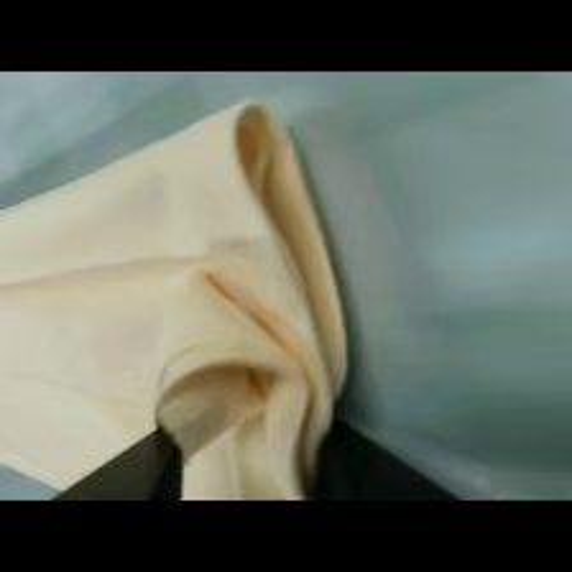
Prompt: Of the two, point (481, 414) and point (506, 231), which one is farther back?
Response: Point (481, 414).

Prompt: What is the depth value of point (534, 323)?
Response: Approx. 4.9 inches.

Prompt: Let me know the depth of point (478, 330).
Response: Approx. 5.3 inches.

Prompt: whats closer to the camera point (363, 317) or point (547, 389)
Response: Point (547, 389).

